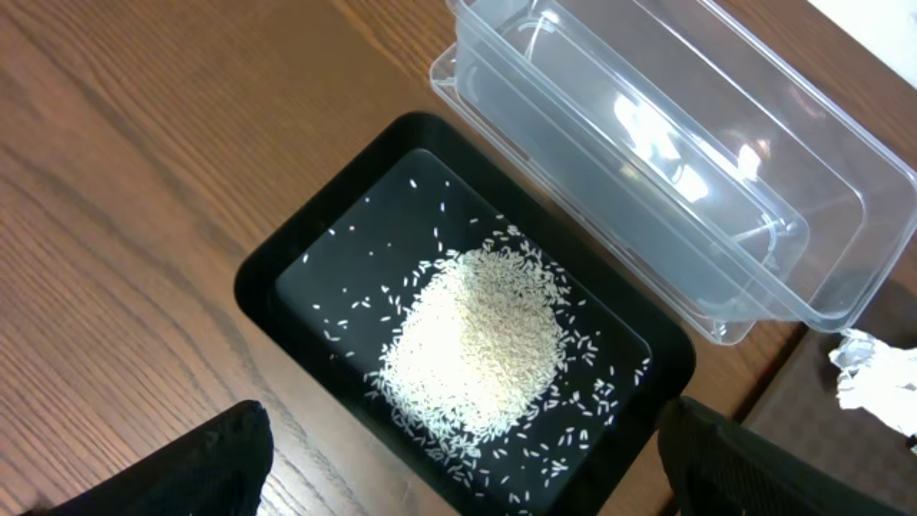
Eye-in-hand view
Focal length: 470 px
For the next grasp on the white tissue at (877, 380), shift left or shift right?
Right.
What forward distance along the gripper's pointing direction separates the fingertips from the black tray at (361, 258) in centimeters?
23.5 cm.
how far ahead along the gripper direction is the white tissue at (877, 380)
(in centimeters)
19.6 cm.
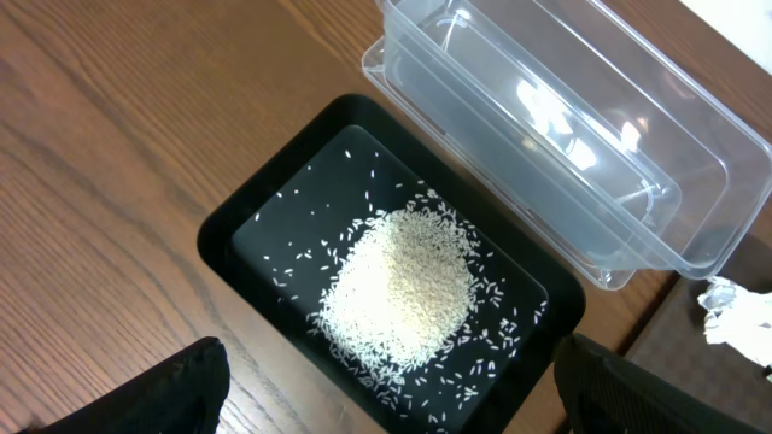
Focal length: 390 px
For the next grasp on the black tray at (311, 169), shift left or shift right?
Left.
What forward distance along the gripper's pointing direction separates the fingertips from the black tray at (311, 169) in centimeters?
26.4 cm.
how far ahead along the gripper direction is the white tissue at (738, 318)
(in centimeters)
19.7 cm.
